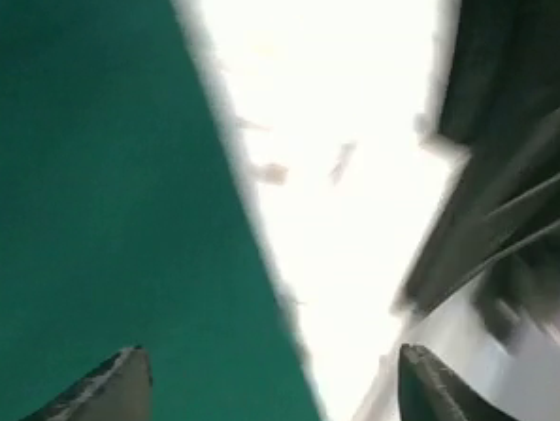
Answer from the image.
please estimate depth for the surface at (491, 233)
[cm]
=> Maybe 18.9 cm.
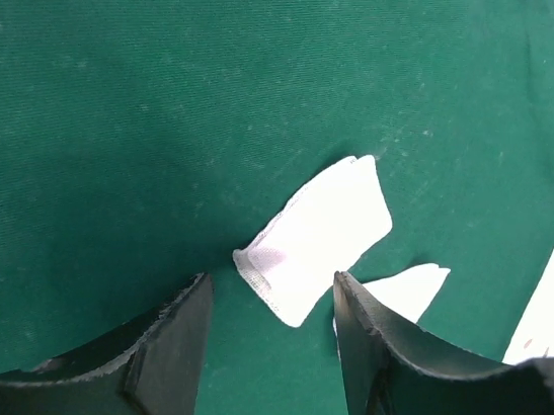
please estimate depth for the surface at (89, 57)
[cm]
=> Maybe 10.8 cm.
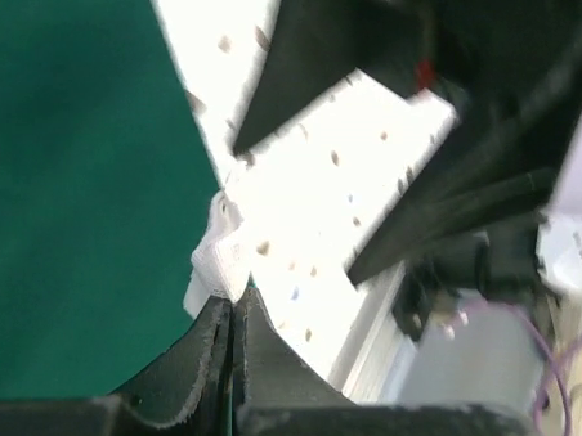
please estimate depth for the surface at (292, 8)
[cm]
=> Maybe 20.6 cm.
